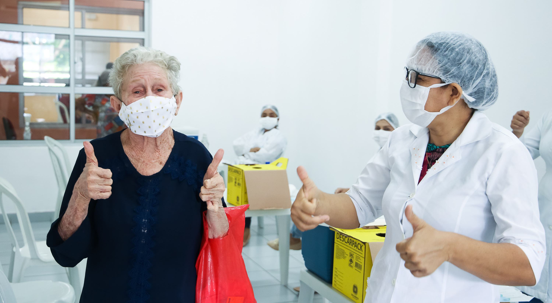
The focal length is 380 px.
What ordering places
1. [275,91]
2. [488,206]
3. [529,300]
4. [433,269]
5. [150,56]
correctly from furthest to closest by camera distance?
[275,91] > [529,300] > [150,56] > [488,206] > [433,269]

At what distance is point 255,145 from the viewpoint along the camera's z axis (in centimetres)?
496

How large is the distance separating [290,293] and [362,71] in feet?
7.13

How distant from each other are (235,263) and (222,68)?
4.66 metres

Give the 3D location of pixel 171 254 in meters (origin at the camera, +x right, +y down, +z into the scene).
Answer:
(-0.33, 0.32, 1.19)

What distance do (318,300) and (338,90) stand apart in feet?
7.57

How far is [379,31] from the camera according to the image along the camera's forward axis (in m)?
3.46

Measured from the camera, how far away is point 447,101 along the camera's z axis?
3.51 ft

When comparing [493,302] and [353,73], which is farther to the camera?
[353,73]

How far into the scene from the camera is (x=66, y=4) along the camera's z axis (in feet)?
15.9

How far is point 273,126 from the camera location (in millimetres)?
4918

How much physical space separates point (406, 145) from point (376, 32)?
8.61 feet

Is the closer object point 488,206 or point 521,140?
point 488,206

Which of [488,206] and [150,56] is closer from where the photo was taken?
[488,206]

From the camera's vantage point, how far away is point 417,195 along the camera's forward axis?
105cm

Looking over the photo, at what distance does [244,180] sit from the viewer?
8.48ft

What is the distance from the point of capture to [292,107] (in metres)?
5.63

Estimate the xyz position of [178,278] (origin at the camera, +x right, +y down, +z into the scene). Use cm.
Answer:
(-31, 40, 120)

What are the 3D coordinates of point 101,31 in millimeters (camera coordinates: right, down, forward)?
(-2293, -1578, 4977)

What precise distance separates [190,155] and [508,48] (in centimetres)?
208

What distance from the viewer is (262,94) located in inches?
231

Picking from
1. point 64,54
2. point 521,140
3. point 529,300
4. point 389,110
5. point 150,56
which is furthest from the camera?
point 64,54

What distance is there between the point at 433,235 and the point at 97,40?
206 inches
